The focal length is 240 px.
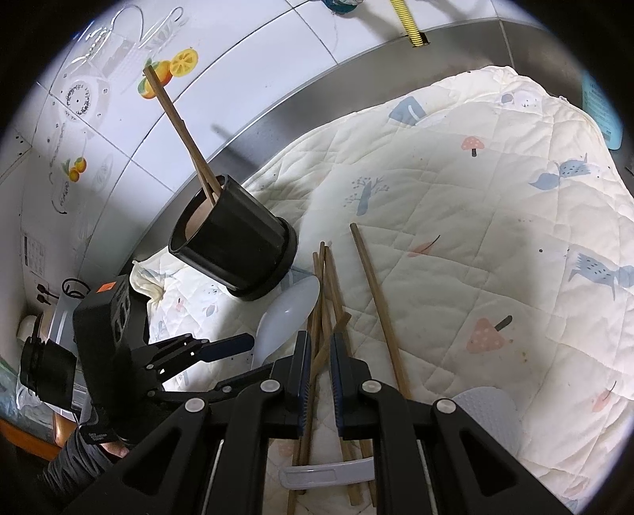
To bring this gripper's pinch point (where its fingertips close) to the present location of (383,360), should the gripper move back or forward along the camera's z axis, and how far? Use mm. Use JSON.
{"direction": "forward", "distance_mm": 37}

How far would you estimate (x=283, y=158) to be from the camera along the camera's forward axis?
31.6 cm

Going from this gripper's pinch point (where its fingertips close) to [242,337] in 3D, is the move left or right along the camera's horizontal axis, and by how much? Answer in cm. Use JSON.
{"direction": "left", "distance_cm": 7.5}

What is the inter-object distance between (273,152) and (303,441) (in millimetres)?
347

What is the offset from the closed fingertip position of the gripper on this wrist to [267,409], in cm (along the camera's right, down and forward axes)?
(-1.8, 0.9, -5.9)

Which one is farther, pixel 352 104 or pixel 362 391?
pixel 352 104

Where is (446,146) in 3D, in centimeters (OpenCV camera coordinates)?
(14.2, -14.0, 21.6)

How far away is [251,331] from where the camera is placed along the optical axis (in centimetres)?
25.8

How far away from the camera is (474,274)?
0.506 ft

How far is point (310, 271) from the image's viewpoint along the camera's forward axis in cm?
25.0

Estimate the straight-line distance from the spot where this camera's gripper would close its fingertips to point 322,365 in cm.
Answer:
7.3

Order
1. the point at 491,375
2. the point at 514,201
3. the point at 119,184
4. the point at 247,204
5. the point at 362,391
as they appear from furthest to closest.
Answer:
the point at 119,184 → the point at 247,204 → the point at 514,201 → the point at 491,375 → the point at 362,391

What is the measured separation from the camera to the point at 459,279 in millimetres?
160

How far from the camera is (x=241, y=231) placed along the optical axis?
0.731 feet

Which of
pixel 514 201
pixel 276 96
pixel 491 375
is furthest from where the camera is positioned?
pixel 276 96

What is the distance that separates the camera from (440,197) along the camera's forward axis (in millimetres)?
199

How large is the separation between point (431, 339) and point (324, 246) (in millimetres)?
141

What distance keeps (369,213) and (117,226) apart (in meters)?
0.481

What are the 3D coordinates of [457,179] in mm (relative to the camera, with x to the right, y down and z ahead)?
(135, -91, 195)

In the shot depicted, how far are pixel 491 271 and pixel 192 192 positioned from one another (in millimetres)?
398

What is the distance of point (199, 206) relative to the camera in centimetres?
26.7

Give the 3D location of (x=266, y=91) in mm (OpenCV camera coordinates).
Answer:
(-72, -249, 258)

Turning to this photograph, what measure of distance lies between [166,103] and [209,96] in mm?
174

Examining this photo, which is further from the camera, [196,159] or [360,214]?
[360,214]

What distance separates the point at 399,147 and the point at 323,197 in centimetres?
11.5

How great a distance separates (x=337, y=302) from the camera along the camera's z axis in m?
0.211

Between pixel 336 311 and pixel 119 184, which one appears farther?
pixel 119 184
